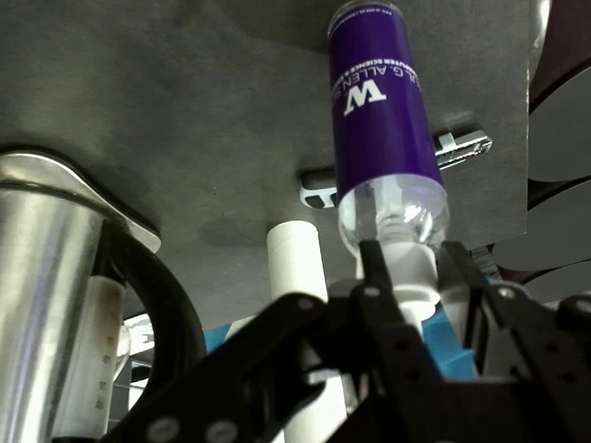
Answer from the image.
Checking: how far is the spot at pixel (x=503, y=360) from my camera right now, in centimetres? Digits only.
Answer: 10.1
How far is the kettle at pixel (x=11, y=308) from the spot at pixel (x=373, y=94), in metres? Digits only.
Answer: 0.261
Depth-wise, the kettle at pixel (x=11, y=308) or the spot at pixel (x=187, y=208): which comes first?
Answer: kettle at pixel (x=11, y=308)
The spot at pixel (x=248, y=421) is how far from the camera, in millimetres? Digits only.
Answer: 83
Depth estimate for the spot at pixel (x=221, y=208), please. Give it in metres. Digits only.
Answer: 0.414
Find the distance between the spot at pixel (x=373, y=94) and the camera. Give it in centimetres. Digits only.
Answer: 20.5
